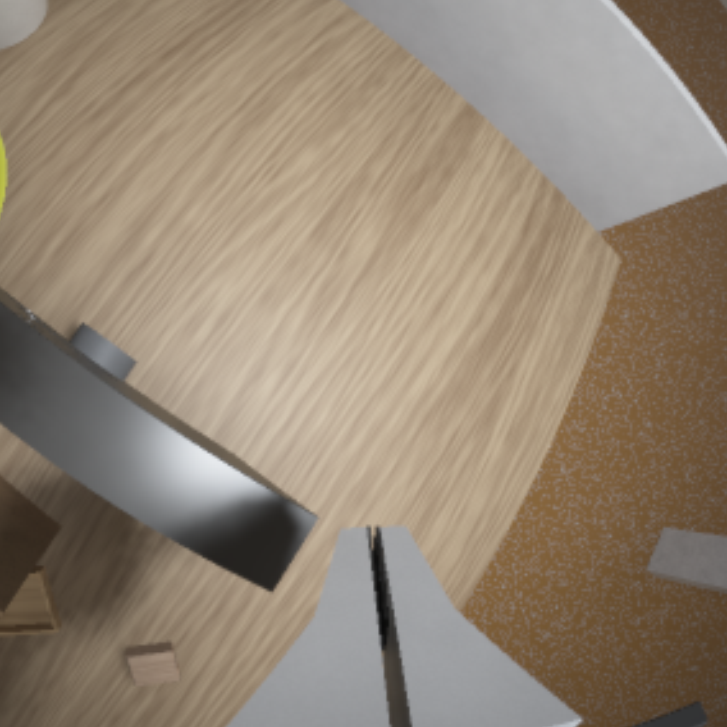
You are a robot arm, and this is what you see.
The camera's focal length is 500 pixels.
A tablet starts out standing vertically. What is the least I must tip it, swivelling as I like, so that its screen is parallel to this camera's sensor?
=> about 66°
